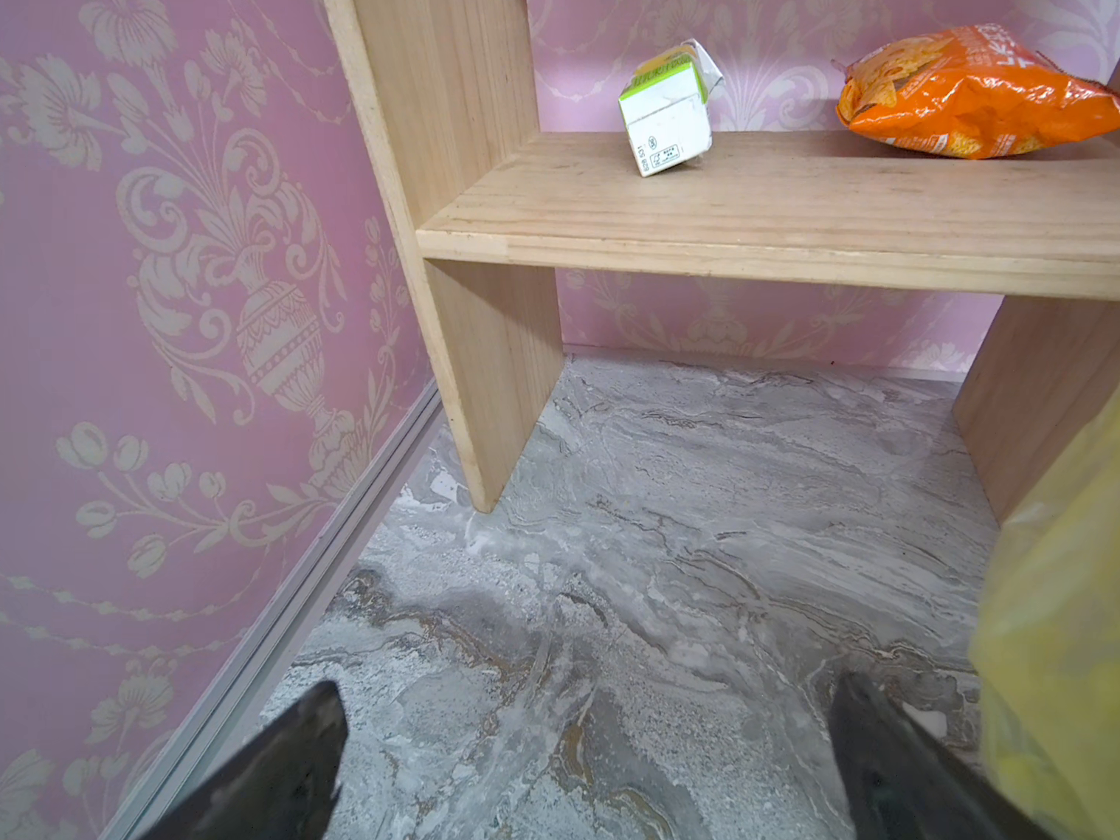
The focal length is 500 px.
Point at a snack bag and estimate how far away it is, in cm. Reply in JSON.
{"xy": [956, 91], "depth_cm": 26.0}
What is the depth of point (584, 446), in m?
0.449
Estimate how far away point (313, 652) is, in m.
0.322
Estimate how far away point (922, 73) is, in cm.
26.6
